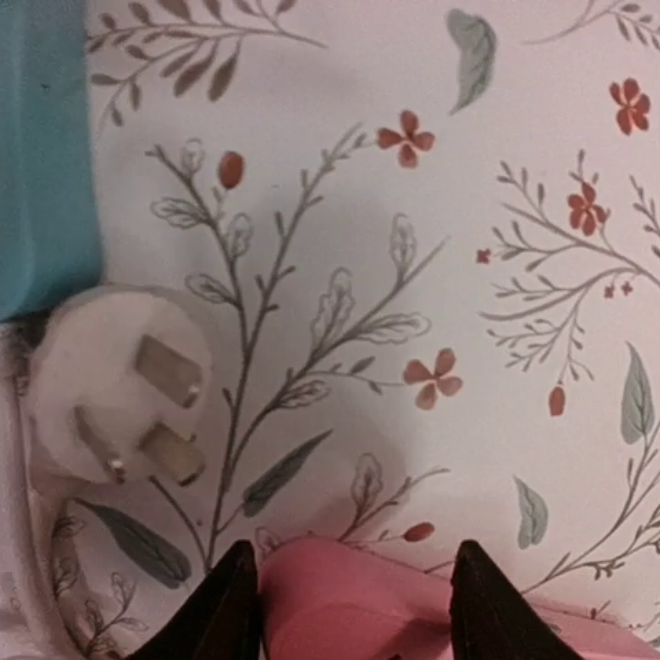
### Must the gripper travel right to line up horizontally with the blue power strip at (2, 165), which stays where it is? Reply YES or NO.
NO

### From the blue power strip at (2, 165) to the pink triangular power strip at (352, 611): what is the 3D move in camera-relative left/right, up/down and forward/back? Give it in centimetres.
right by 5.7 centimeters; down by 7.9 centimeters; forward by 1.8 centimeters

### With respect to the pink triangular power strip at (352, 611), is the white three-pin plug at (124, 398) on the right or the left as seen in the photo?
left

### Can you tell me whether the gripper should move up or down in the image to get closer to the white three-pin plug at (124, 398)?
up

